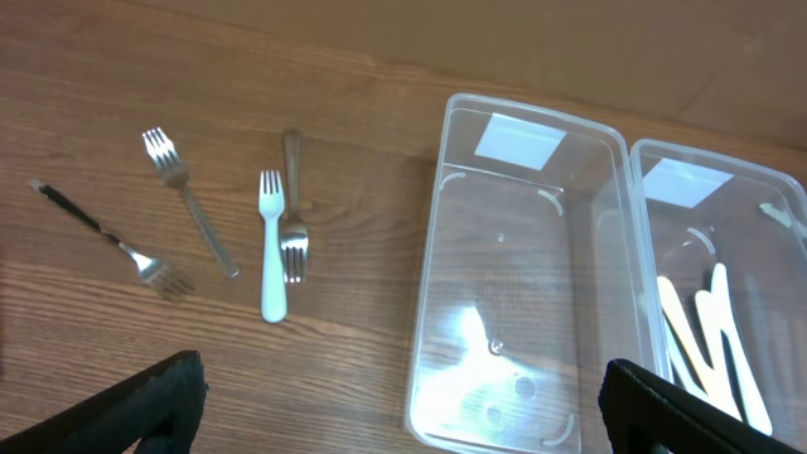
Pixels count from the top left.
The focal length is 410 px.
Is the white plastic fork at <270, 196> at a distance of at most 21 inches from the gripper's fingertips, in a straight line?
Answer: Yep.
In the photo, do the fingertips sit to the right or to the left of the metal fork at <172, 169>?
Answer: right
